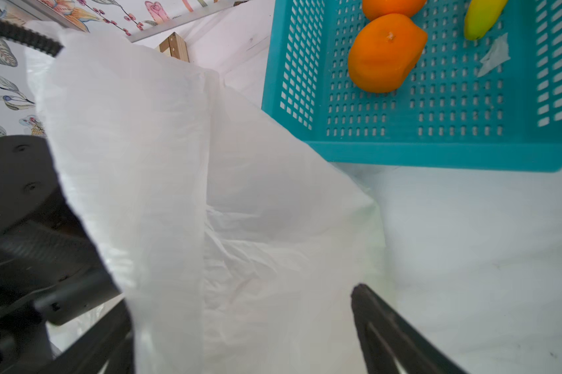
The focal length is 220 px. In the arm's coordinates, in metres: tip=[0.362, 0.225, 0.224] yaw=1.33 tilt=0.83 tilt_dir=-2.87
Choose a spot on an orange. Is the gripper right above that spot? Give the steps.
Orange: at (388, 46)
Where the gripper would land: (327, 250)
Error right in the image ≈ 0.086 m
Error up in the image ≈ 0.198 m
Image right, in the arm's axes = (cos(yaw), sin(yaw)) = (cos(1.33), sin(1.33)) = (0.238, 0.971)
Image up, in the arm's axes = (-sin(yaw), cos(yaw)) = (-0.971, 0.238)
Move = error right × image right + error up × image up = 0.086 × (0.238, 0.971) + 0.198 × (-0.971, 0.238) = (-0.172, 0.131) m
Target = tip + move = (0.362, 0.225) + (-0.172, 0.131) = (0.190, 0.356) m
Distance to move = √((-0.172)² + 0.131²) = 0.216 m
Lined up (within 0.02 m)? 0.216 ≥ 0.02, so no
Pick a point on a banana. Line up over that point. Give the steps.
Banana: at (483, 4)
Where the gripper would land: (327, 250)
Error right in the image ≈ 0.171 m
Error up in the image ≈ 0.225 m
Image right, in the arm's axes = (cos(yaw), sin(yaw)) = (cos(1.33), sin(1.33)) = (0.238, 0.971)
Image up, in the arm's axes = (-sin(yaw), cos(yaw)) = (-0.971, 0.238)
Move = error right × image right + error up × image up = 0.171 × (0.238, 0.971) + 0.225 × (-0.971, 0.238) = (-0.178, 0.220) m
Target = tip + move = (0.362, 0.225) + (-0.178, 0.220) = (0.184, 0.445) m
Distance to move = √((-0.178)² + 0.220²) = 0.283 m
Lined up before moving (within 0.02 m)? 0.283 ≥ 0.02, so no
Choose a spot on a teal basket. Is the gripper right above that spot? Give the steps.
Teal basket: at (454, 120)
Where the gripper would land: (327, 250)
Error right in the image ≈ 0.141 m
Error up in the image ≈ 0.130 m
Image right, in the arm's axes = (cos(yaw), sin(yaw)) = (cos(1.33), sin(1.33)) = (0.238, 0.971)
Image up, in the arm's axes = (-sin(yaw), cos(yaw)) = (-0.971, 0.238)
Move = error right × image right + error up × image up = 0.141 × (0.238, 0.971) + 0.130 × (-0.971, 0.238) = (-0.093, 0.168) m
Target = tip + move = (0.362, 0.225) + (-0.093, 0.168) = (0.269, 0.393) m
Distance to move = √((-0.093)² + 0.168²) = 0.192 m
Lined up (within 0.02 m)? 0.192 ≥ 0.02, so no
